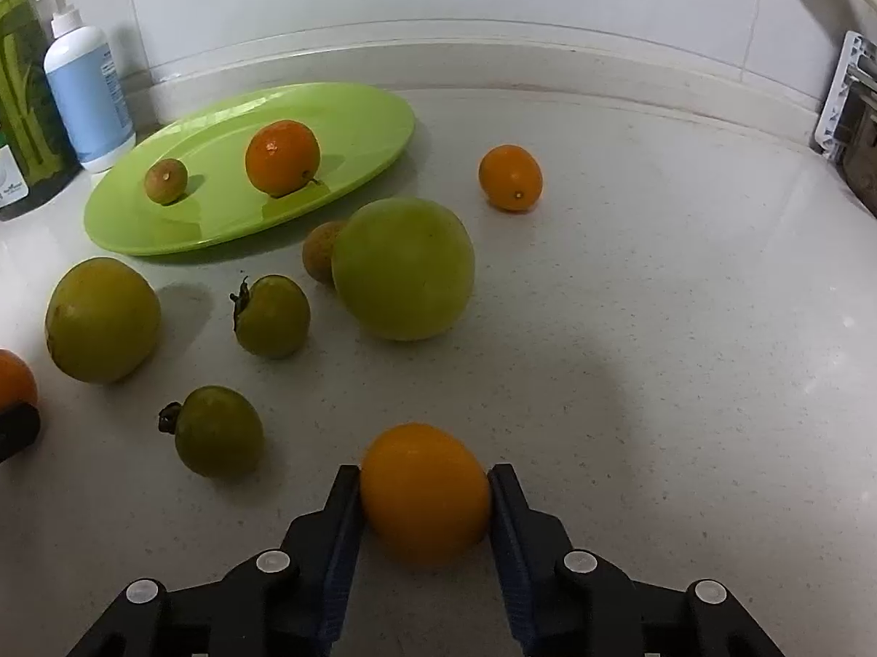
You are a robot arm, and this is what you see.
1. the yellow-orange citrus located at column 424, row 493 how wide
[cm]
Around 3.0 cm, I'd say.
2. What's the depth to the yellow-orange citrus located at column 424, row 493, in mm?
It's about 98 mm away.
